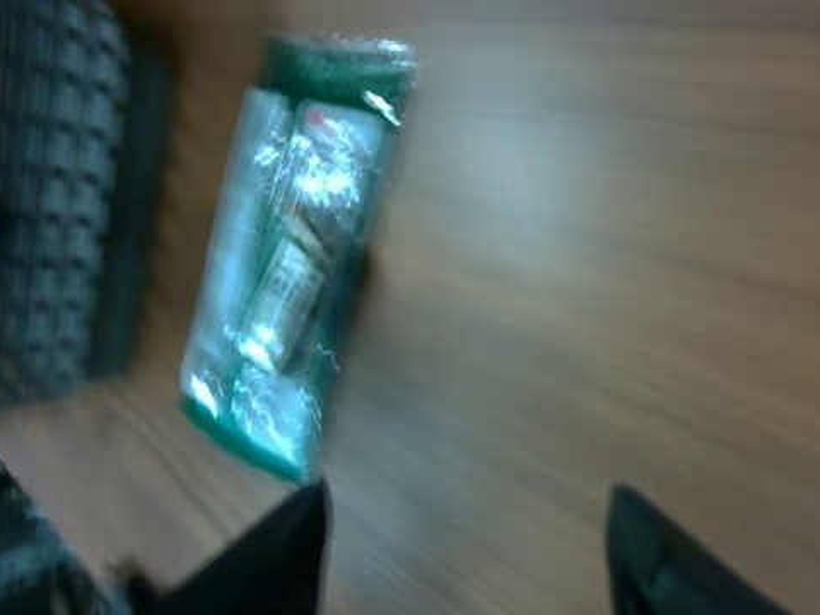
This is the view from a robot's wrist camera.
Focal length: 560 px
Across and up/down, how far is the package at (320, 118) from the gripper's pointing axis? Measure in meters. You'd move 0.096 metres to the left and 0.034 metres up.
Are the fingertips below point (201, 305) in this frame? Yes.
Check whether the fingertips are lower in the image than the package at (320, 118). Yes.
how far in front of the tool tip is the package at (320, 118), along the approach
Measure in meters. 0.299 metres.
